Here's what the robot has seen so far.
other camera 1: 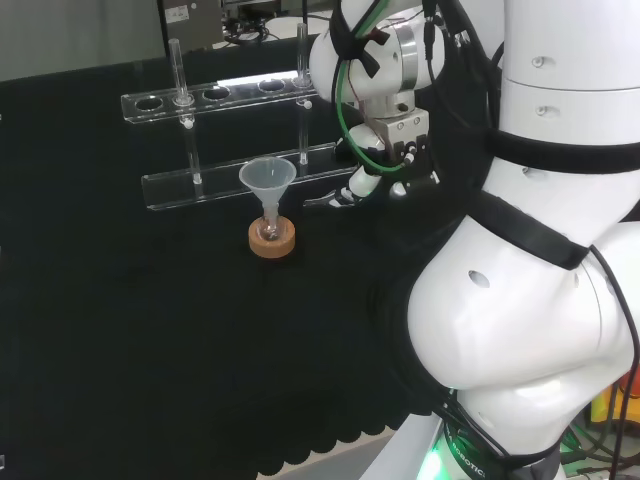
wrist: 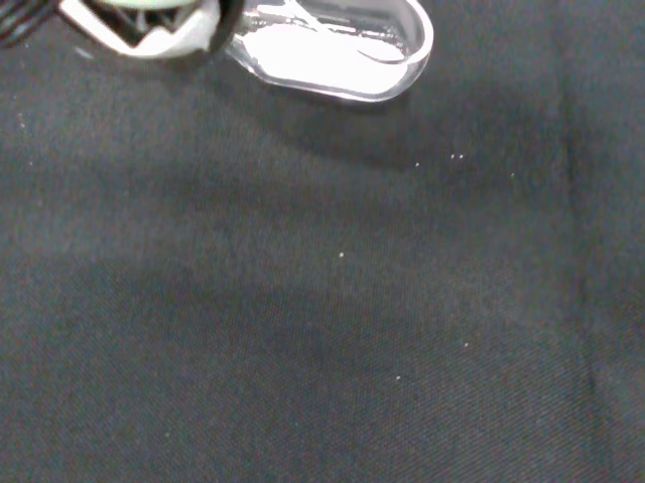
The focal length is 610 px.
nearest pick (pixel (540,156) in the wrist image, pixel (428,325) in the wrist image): Pixel (428,325) in the wrist image
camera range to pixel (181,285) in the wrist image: 15.1 centimeters
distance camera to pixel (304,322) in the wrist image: 14.6 centimeters
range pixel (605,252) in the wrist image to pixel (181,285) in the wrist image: 10.6 centimeters
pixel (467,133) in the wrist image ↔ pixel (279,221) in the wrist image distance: 6.1 centimeters
